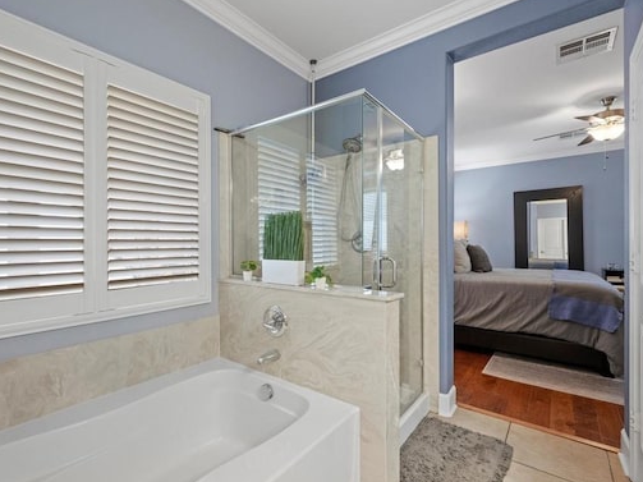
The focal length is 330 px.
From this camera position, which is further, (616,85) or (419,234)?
(616,85)

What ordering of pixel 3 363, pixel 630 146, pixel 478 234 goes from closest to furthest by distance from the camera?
pixel 3 363, pixel 630 146, pixel 478 234

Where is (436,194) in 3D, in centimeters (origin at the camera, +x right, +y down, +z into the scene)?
(79, -32, 235)

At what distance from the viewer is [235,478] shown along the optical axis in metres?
1.02

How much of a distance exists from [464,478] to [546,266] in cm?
532

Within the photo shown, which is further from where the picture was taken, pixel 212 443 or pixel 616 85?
pixel 616 85

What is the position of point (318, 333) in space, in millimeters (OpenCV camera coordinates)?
(-19, 457, 1662)

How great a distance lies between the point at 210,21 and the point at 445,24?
1563mm

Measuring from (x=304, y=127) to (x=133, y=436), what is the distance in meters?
1.88

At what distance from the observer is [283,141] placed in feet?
7.20

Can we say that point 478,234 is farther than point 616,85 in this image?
Yes

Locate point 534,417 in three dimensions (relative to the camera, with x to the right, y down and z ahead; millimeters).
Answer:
(1392, 1157, 2293)

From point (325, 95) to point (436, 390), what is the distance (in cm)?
250

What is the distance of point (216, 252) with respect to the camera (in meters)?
2.09

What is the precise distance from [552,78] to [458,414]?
125 inches

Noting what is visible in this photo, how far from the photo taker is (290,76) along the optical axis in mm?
2729

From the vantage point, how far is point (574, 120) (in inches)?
175

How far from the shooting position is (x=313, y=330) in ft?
5.51

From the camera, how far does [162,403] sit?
1.60 m

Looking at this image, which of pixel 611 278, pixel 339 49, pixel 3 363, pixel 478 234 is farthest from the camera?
pixel 478 234

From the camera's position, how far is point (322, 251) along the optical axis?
194cm

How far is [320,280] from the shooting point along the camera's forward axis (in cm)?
175

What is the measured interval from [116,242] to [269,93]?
5.18ft
